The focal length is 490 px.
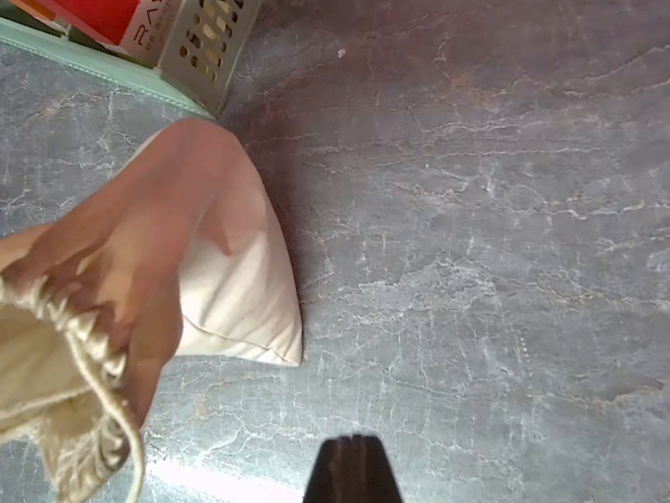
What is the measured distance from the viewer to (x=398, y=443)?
35.9 cm

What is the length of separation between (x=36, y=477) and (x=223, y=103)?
318mm

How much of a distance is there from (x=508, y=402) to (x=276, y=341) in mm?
163

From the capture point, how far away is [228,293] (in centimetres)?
28.6

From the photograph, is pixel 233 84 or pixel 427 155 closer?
pixel 427 155

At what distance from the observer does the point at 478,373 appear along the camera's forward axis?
0.35m

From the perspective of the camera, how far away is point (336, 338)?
0.37 metres

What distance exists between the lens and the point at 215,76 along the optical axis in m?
0.38

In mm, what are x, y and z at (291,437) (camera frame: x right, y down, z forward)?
(-32, 123, 377)

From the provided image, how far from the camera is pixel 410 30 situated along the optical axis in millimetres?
371

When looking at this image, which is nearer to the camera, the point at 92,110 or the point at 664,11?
the point at 664,11

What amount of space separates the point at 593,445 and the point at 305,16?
1.186 ft

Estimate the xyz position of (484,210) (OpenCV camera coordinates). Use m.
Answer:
(0.109, -0.029, 0.353)

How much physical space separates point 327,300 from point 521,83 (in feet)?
0.69

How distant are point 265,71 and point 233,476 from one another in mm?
293

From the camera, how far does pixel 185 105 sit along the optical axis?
0.39 m

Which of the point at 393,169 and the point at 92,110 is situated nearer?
the point at 393,169

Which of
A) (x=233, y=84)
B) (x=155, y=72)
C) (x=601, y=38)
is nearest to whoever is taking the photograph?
(x=155, y=72)

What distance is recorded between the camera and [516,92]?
0.35m

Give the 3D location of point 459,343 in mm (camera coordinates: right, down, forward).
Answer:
(88, 58, 353)

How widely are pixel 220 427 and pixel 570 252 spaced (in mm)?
283

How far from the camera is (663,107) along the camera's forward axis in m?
0.33

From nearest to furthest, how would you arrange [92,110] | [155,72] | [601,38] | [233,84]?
1. [155,72]
2. [601,38]
3. [233,84]
4. [92,110]
